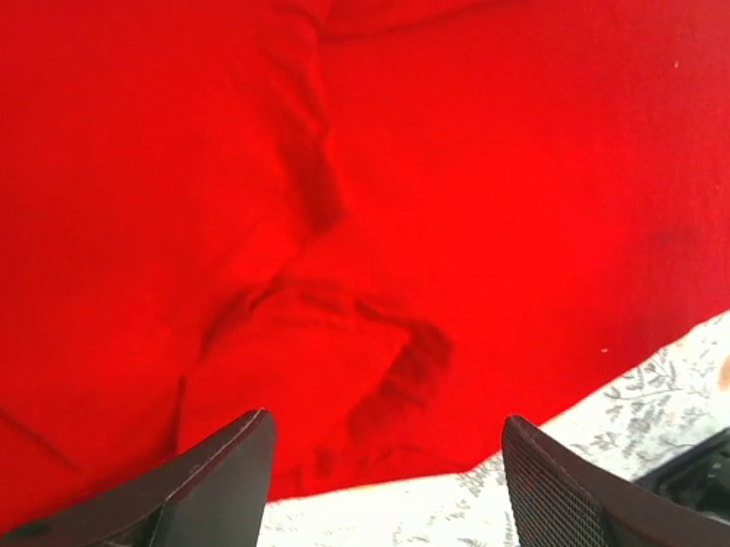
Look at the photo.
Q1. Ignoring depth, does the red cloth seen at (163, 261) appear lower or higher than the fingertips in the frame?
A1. higher

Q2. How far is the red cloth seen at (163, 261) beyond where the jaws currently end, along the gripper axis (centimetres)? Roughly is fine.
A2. 8

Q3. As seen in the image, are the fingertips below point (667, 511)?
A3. no

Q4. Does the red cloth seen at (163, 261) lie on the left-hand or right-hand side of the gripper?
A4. left

